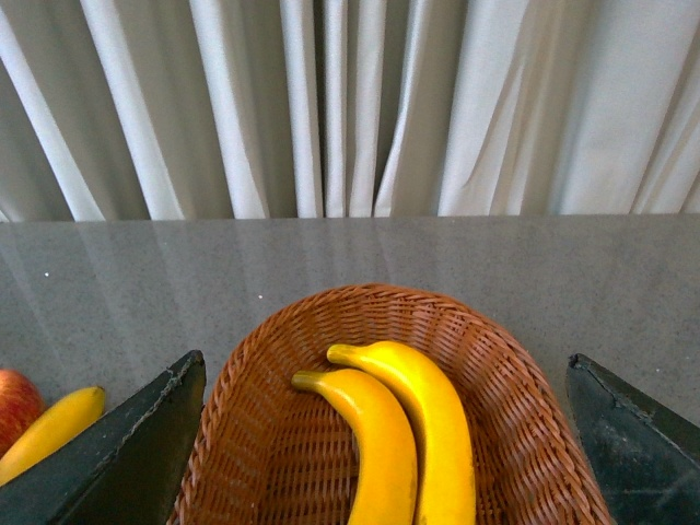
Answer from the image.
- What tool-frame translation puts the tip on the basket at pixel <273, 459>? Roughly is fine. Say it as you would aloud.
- left sixty-five millimetres, down two hundred fourteen millimetres, forward one hundred thirty-one millimetres
